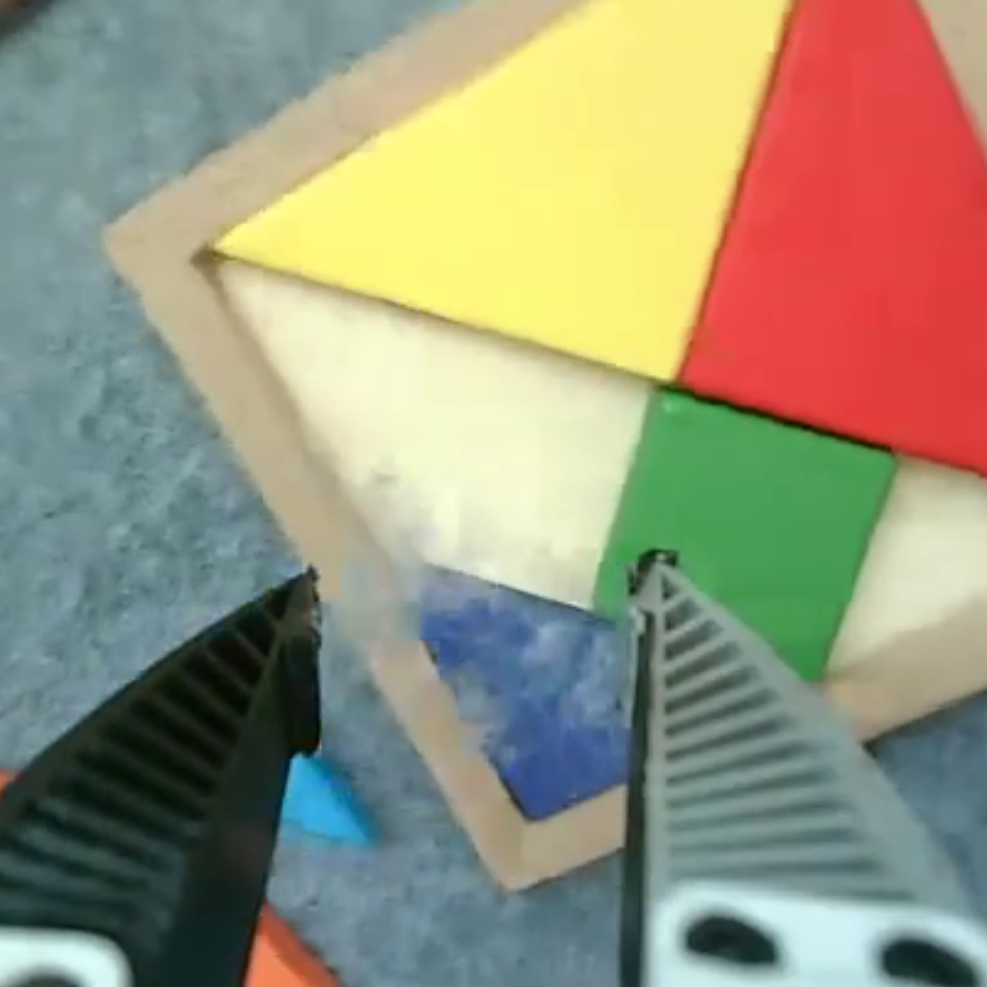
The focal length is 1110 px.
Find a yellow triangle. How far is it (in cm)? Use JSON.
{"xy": [541, 175], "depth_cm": 15.3}
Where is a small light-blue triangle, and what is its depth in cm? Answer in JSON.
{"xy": [325, 801], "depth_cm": 18.1}
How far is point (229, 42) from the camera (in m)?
0.163
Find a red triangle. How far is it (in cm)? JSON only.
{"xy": [872, 273], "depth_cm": 15.2}
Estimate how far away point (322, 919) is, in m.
0.196
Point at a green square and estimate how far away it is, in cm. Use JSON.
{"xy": [750, 519], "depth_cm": 16.2}
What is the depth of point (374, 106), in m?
0.154
